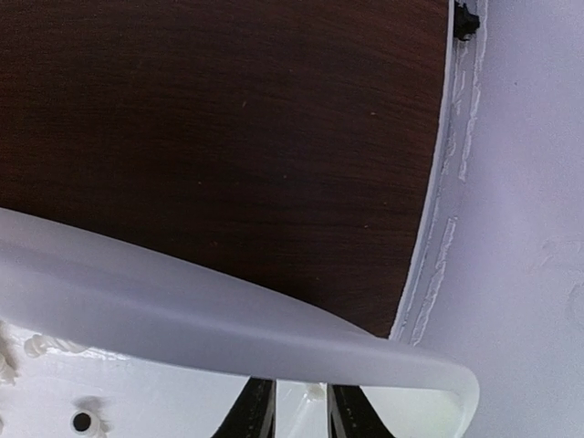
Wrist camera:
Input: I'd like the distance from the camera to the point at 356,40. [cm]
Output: 12
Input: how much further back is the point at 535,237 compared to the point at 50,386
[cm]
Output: 5
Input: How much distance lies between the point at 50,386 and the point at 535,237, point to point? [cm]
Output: 27
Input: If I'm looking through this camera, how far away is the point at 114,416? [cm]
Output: 12
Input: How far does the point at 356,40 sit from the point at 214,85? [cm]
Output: 6
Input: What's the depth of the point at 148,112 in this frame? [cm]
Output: 10
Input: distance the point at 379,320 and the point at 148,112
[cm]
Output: 15
